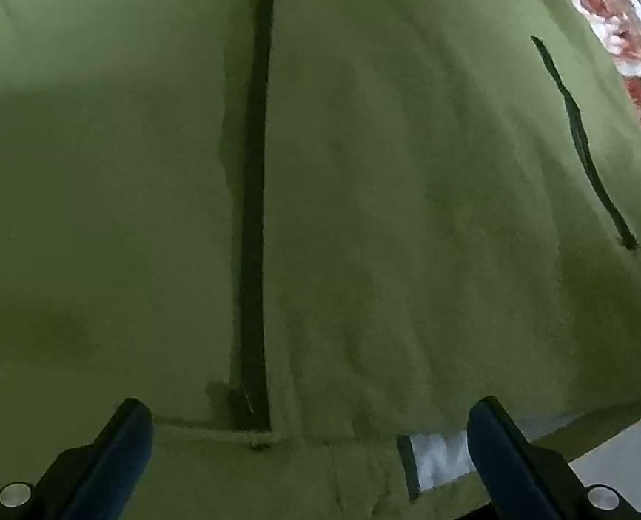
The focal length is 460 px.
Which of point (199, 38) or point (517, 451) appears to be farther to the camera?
point (199, 38)

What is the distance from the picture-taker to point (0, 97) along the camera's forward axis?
173 mm

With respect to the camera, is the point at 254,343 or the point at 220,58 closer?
the point at 254,343

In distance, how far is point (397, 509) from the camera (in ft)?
0.61

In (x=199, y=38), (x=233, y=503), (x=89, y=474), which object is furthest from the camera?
(x=199, y=38)

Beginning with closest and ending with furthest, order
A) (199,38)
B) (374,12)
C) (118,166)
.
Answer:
(118,166), (199,38), (374,12)

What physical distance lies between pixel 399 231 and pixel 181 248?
0.344ft

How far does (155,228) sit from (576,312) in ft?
0.79

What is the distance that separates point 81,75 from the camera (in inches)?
7.53

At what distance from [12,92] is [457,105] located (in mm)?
249

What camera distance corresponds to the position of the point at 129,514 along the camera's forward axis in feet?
0.49

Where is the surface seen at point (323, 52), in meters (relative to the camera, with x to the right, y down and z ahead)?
(0.002, -0.115, 0.236)

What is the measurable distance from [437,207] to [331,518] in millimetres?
162

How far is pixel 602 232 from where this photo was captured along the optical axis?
0.912ft

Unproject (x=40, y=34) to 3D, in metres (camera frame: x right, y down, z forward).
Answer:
(-0.146, -0.122, 0.186)

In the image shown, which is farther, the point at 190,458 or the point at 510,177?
the point at 510,177

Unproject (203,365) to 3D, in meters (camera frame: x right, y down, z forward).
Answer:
(-0.048, 0.044, 0.181)

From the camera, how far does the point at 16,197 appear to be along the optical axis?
169 mm

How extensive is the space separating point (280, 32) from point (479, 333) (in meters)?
0.20

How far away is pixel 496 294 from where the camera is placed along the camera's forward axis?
9.15 inches

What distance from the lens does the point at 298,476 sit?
0.17 meters

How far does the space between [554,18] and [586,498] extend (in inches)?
16.71

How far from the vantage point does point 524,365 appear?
22.5 centimetres
